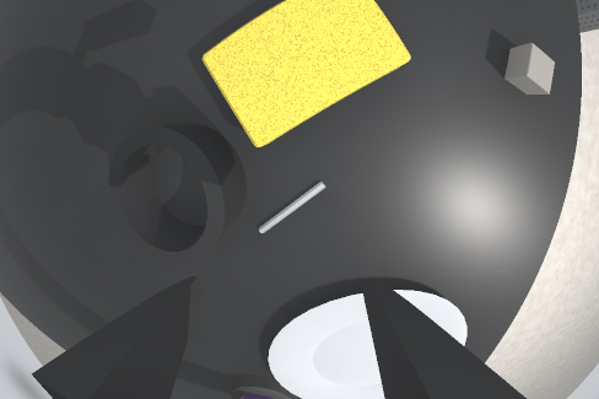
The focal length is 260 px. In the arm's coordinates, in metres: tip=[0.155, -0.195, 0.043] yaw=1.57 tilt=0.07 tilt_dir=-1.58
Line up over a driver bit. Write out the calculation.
Driver bit: pixel (292, 206)
Where the gripper would land: (301, 202)
Error right in the picture ≈ -0.006 m
Error up in the picture ≈ -0.003 m
Picture right, in the arm's axes = (cos(yaw), sin(yaw)) = (cos(1.57), sin(1.57)) = (0.001, 1.000)
Picture up, in the arm's axes = (-sin(yaw), cos(yaw)) = (-1.000, 0.001)
Move = error right × picture right + error up × picture up = -0.006 × (0.001, 1.000) + (-0.003) × (-1.000, 0.001) = (0.003, -0.006) m
Target = tip + move = (0.155, -0.195) + (0.003, -0.006) = (0.158, -0.201) m
Length of the move = √(0.003² + (-0.006)²) = 0.007 m
Lined up already (within 0.02 m)? 0.007 < 0.02, so yes
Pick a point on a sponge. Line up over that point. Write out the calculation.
Sponge: pixel (305, 57)
Where the gripper would land: (301, 202)
Error right in the picture ≈ 0.006 m
Error up in the picture ≈ 0.098 m
Picture right, in the arm's axes = (cos(yaw), sin(yaw)) = (cos(1.57), sin(1.57)) = (0.001, 1.000)
Picture up, in the arm's axes = (-sin(yaw), cos(yaw)) = (-1.000, 0.001)
Move = error right × picture right + error up × picture up = 0.006 × (0.001, 1.000) + 0.098 × (-1.000, 0.001) = (-0.098, 0.006) m
Target = tip + move = (0.155, -0.195) + (-0.098, 0.006) = (0.057, -0.189) m
Length of the move = √((-0.098)² + 0.006²) = 0.098 m
Lined up already (within 0.02 m)? 0.098 ≥ 0.02, so no
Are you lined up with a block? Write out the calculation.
Block: pixel (529, 69)
Where the gripper would land: (301, 202)
Error right in the picture ≈ 0.174 m
Error up in the picture ≈ 0.111 m
Picture right, in the arm's axes = (cos(yaw), sin(yaw)) = (cos(1.57), sin(1.57)) = (0.001, 1.000)
Picture up, in the arm's axes = (-sin(yaw), cos(yaw)) = (-1.000, 0.001)
Move = error right × picture right + error up × picture up = 0.174 × (0.001, 1.000) + 0.111 × (-1.000, 0.001) = (-0.111, 0.174) m
Target = tip + move = (0.155, -0.195) + (-0.111, 0.174) = (0.044, -0.021) m
Length of the move = √((-0.111)² + 0.174²) = 0.206 m
Lined up (within 0.02 m)? 0.206 ≥ 0.02, so no
